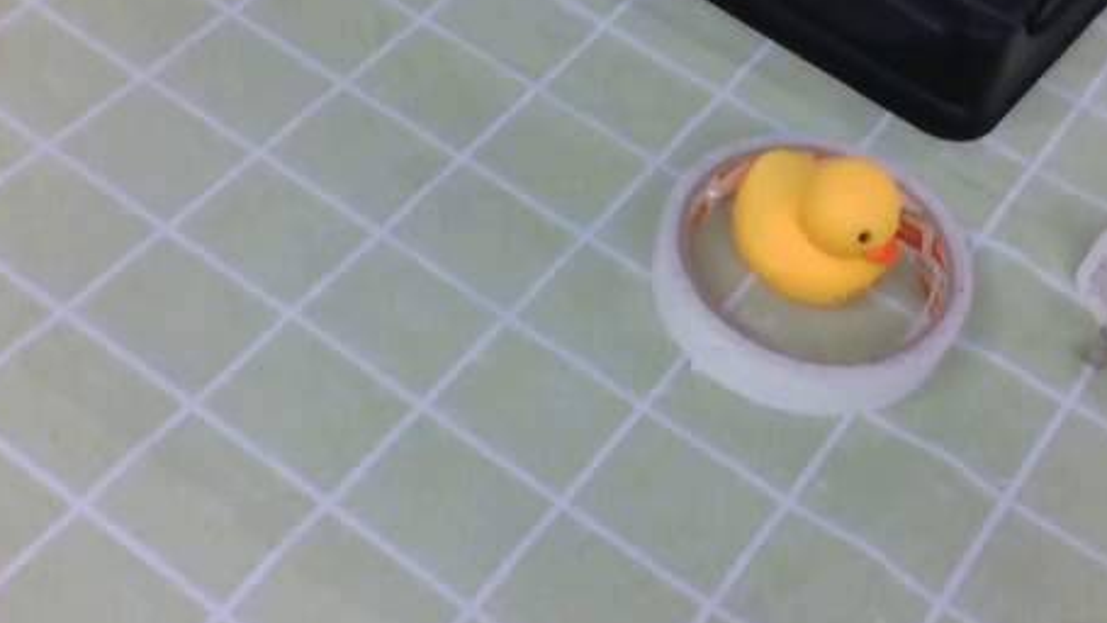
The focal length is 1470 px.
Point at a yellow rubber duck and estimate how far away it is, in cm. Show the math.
Location: (816, 220)
Edges: (734, 218), (893, 238)
Apparent size = √((893 − 734)² + (238 − 218)²) = 160 px
True size ≈ 4.4 cm
Depth = focal length × true size ÷ apparent size = 1470 × 4.4 ÷ 160 = 40.4 cm
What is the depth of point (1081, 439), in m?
0.397
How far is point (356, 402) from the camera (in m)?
0.376
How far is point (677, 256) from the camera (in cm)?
39.6
